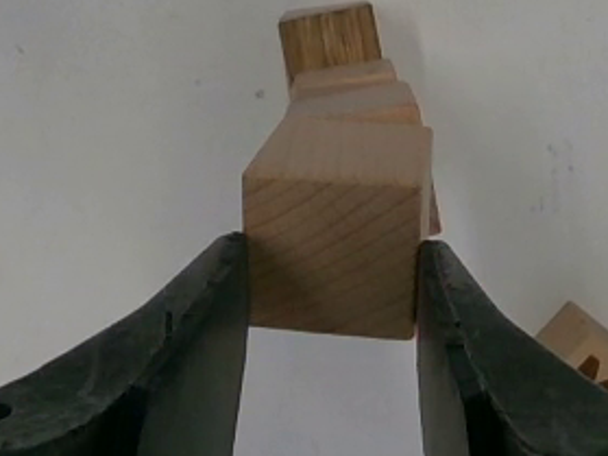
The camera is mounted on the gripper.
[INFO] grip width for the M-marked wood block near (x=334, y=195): 30 mm
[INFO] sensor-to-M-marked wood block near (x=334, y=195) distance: 140 mm
